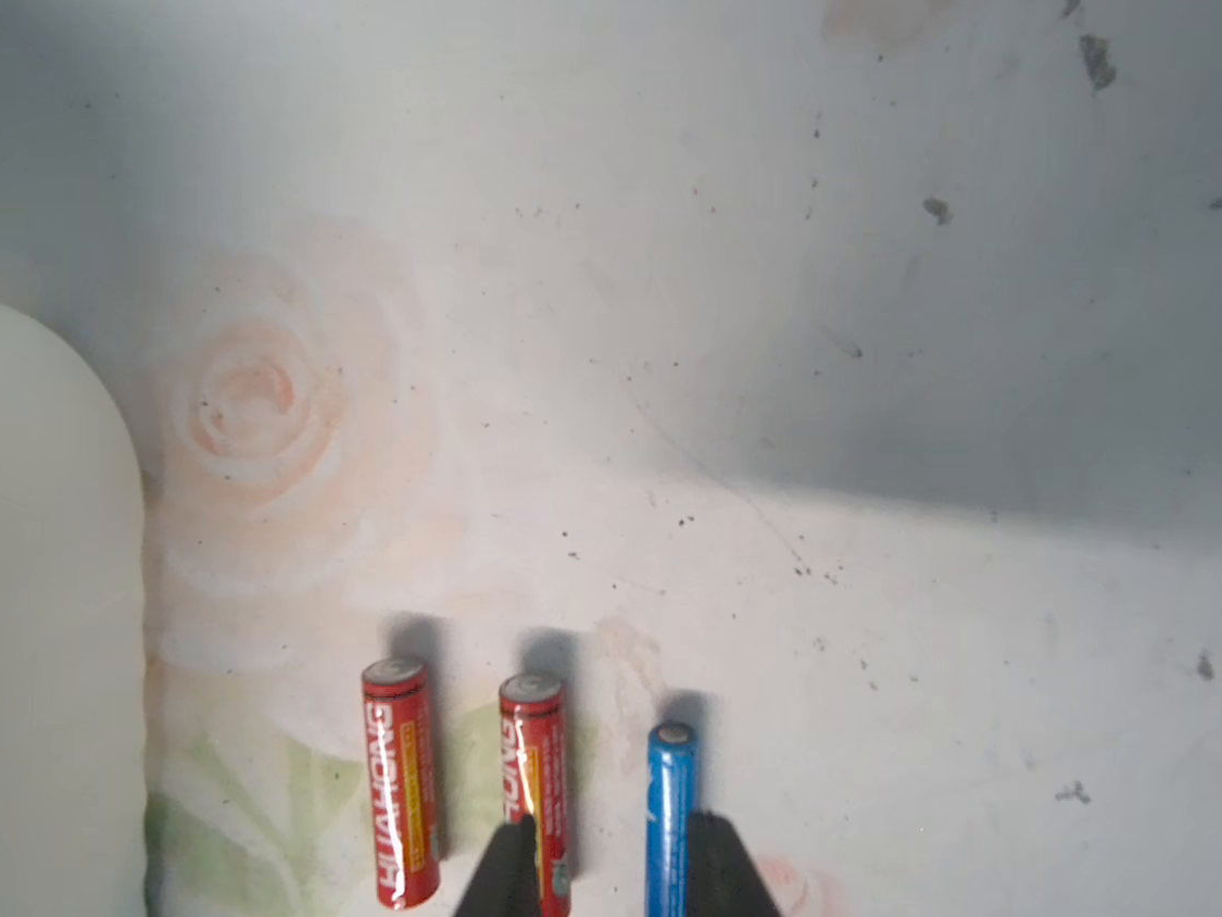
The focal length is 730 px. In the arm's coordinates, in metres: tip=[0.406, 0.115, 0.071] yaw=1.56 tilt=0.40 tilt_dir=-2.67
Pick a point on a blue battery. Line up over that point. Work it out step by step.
Blue battery: at (667, 836)
Spot straight below the gripper: (643, 652)
Offset right in the image ≈ 0.006 m
Offset up in the image ≈ -0.032 m
Image right, in the arm's axes = (cos(yaw), sin(yaw)) = (cos(1.56), sin(1.56)) = (0.011, 1.000)
Image up, in the arm's axes = (-sin(yaw), cos(yaw)) = (-1.000, 0.011)
Move = offset right × image right + offset up × image up = 0.006 × (0.011, 1.000) + (-0.032) × (-1.000, 0.011) = (0.032, 0.006) m
New position = tip + move = (0.406, 0.115) + (0.032, 0.006) = (0.438, 0.121) m
Distance to move = √(0.032² + 0.006²) = 0.033 m
Lined up already (within 0.02 m)? 0.033 ≥ 0.02, so no
